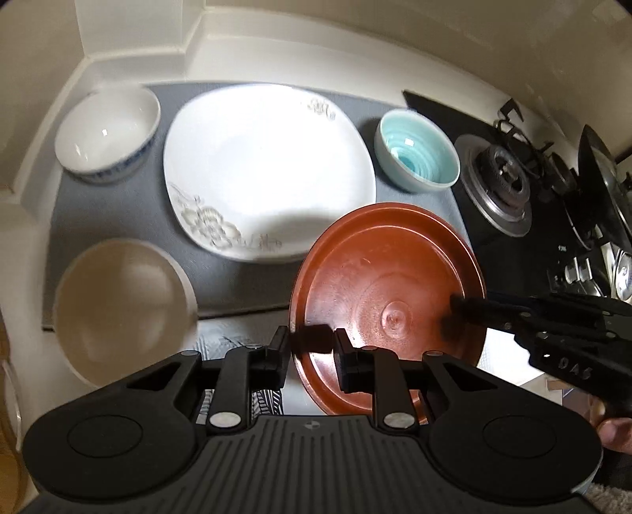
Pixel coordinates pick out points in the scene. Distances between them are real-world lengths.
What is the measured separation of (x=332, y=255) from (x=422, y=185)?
206 millimetres

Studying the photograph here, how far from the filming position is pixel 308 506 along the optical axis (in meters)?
0.038

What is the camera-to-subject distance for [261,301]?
260 mm

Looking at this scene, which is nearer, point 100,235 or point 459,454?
point 459,454

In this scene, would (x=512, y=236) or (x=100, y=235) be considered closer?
(x=100, y=235)

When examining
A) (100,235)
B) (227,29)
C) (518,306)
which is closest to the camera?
(518,306)

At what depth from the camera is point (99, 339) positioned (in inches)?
7.79

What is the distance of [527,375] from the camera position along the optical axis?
32.6 cm

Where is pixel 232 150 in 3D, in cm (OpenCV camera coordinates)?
(-8.6, -12.4, 29.6)

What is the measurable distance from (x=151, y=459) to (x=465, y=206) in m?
0.443

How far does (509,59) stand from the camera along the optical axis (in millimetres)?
417

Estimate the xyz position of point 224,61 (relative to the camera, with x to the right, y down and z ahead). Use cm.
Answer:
(-13.2, -30.5, 35.3)

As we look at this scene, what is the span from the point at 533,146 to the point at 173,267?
80.2cm

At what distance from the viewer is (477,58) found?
43.3cm

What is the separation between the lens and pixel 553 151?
1.775 feet

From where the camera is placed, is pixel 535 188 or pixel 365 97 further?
pixel 535 188

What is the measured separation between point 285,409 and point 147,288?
0.512 ft

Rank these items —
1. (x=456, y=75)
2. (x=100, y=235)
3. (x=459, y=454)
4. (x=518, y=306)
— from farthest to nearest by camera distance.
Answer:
1. (x=456, y=75)
2. (x=100, y=235)
3. (x=518, y=306)
4. (x=459, y=454)

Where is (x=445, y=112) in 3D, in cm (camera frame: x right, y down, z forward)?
(24.9, -28.5, 46.3)

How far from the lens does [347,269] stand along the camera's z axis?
176 mm

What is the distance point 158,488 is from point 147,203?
0.908ft

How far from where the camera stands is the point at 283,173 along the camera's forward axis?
0.306 m

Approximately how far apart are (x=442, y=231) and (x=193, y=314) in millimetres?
190
